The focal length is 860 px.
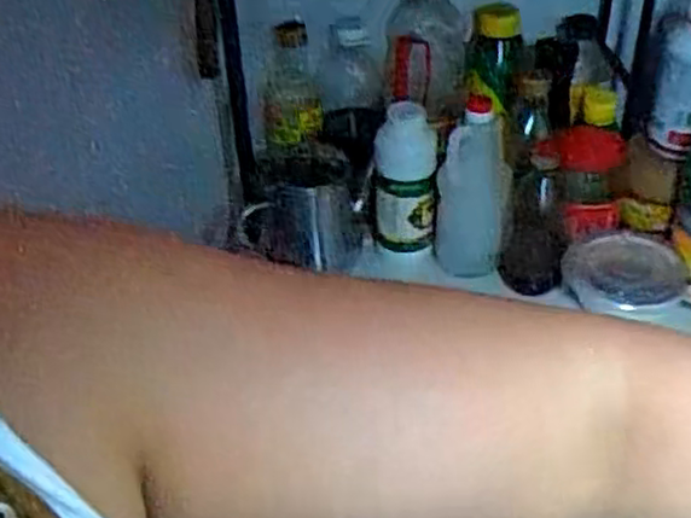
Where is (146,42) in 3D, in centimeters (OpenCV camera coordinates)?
(-20.5, -22.4, 90.2)

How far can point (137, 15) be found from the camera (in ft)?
2.882

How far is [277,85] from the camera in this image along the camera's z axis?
1.012m

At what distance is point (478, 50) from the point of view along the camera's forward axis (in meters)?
1.066

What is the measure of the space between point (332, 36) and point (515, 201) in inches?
11.16

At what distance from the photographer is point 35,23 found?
0.883 metres

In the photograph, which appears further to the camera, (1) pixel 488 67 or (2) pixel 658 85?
(1) pixel 488 67

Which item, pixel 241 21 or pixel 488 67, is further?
pixel 488 67

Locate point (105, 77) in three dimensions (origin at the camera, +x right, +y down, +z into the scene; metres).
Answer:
(-0.254, -0.192, 0.928)

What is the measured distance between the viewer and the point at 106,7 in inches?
34.27

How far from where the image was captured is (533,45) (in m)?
1.037

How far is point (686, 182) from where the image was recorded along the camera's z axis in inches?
37.91

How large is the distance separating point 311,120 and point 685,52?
43.5 centimetres

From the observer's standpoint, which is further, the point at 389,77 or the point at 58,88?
the point at 389,77

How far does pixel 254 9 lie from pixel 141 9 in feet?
0.424

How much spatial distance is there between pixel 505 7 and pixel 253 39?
0.970 feet

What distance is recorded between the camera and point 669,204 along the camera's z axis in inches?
38.87

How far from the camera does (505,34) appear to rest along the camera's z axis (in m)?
1.021

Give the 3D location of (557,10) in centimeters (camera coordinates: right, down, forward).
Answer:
(25.0, -29.4, 100.1)

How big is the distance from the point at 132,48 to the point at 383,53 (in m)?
0.294

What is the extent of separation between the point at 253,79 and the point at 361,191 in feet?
0.594
